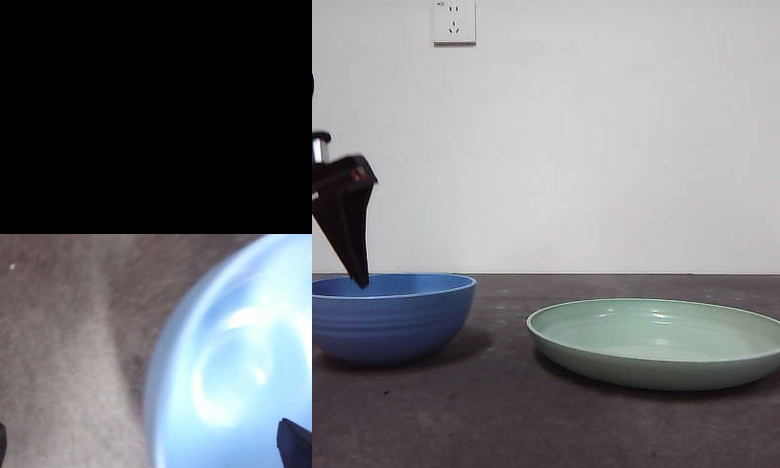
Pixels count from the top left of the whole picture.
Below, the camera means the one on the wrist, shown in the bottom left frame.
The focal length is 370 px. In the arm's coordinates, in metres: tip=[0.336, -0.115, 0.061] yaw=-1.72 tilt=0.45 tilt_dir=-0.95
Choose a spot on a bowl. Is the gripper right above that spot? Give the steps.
Bowl: pixel (274, 383)
Spot straight below the gripper: (146, 430)
Offset right in the picture ≈ 0.074 m
Offset up in the picture ≈ 0.008 m
Picture right, in the arm's axes = (cos(yaw), sin(yaw)) = (cos(-1.72), sin(-1.72)) = (-0.149, -0.989)
Picture up, in the arm's axes = (-sin(yaw), cos(yaw)) = (0.989, -0.149)
Move = offset right · picture right + offset up · picture up = 0.074 · (-0.149, -0.989) + 0.008 · (0.989, -0.149) = (-0.003, -0.074) m
Goal = tip + move = (0.336, -0.115) + (-0.003, -0.074) = (0.333, -0.189) m
Distance to move = √((-0.003)² + (-0.074)²) = 0.074 m
Lined up (within 0.02 m)? 0.074 ≥ 0.02, so no
